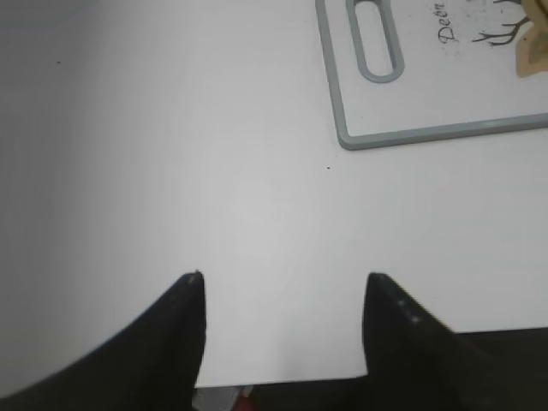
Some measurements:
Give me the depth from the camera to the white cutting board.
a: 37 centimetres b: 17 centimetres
a: 37 centimetres
